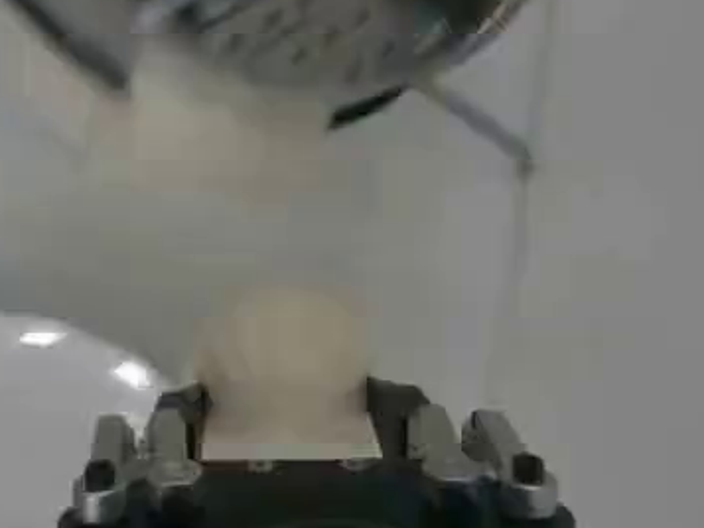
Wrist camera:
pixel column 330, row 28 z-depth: 34 cm
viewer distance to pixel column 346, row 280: 50 cm
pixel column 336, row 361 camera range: 20 cm
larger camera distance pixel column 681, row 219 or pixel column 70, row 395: pixel column 681, row 219
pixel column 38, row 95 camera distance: 40 cm
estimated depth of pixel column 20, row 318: 36 cm
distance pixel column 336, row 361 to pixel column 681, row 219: 58 cm
